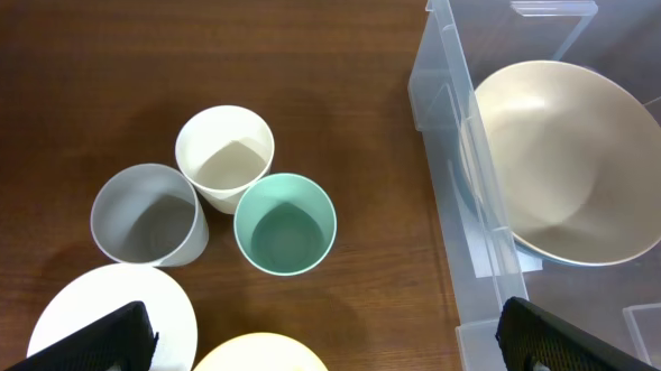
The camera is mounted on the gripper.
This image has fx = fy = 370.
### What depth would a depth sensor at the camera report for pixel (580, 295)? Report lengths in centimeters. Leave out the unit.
35.4

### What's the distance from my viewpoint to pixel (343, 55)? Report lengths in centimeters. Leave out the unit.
43.7

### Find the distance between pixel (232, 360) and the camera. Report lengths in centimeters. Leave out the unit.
27.4

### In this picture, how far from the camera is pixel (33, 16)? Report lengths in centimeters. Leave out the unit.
42.1

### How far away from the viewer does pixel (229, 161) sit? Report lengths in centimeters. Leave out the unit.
35.7

